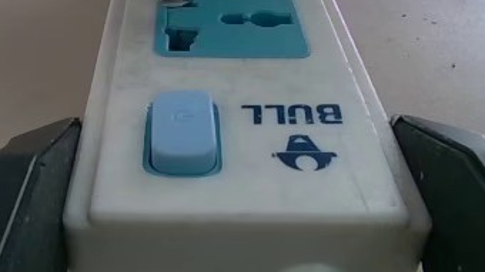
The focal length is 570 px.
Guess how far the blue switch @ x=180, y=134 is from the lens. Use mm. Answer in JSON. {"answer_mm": 93}
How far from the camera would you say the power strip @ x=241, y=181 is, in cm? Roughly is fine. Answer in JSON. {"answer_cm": 9}
